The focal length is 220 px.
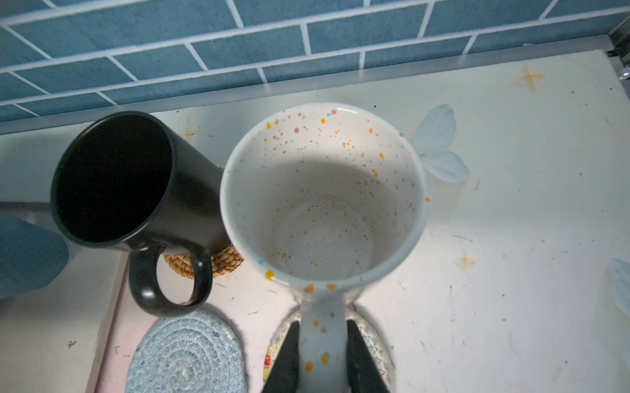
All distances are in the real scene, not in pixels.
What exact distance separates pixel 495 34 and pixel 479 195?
184 mm

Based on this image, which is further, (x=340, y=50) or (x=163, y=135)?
(x=340, y=50)

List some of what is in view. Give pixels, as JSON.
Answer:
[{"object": "speckled mug", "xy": [323, 204]}]

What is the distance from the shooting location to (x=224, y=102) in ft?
0.951

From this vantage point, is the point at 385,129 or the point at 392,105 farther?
the point at 392,105

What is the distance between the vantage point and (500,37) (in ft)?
0.835

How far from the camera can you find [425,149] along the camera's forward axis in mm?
226

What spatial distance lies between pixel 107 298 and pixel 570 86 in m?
0.507

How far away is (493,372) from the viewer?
0.173 metres

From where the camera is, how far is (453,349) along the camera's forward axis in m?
0.179

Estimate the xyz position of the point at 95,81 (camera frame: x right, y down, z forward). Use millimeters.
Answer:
(-279, -144, 274)

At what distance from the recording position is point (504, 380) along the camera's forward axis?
0.171m

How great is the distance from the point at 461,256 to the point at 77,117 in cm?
50.5

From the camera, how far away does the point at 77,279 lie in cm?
22.6

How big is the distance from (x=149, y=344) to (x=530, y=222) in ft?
1.175

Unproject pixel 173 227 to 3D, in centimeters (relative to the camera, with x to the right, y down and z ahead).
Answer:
(-9.1, 1.3, 13.7)

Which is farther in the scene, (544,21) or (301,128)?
(544,21)

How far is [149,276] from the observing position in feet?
0.436
